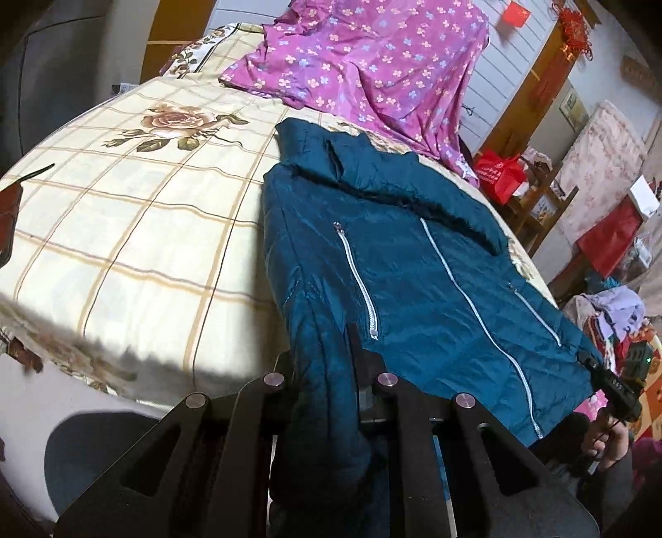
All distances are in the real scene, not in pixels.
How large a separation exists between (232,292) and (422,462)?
205mm

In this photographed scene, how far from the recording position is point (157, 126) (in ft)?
1.14

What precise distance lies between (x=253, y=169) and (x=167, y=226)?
0.18m

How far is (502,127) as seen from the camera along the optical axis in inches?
47.21

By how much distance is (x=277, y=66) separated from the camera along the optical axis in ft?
2.15

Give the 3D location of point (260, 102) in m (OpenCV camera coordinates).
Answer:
(-0.186, -0.466, 0.576)

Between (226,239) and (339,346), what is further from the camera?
(226,239)

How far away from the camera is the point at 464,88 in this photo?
90.0 centimetres

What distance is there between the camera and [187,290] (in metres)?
0.20

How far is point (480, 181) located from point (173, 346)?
1.69 m

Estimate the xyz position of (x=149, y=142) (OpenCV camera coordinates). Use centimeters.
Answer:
(-29.7, -21.5, 30.8)

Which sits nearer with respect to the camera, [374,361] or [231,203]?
[374,361]

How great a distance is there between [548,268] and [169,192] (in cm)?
226.4

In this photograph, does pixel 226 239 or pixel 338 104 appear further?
pixel 338 104

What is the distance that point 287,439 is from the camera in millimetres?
66

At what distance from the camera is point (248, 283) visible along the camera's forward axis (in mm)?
230

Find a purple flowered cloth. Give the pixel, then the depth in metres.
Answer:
(372,70), 0.892 metres

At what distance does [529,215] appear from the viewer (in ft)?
3.84

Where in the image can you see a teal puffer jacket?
(414,265)
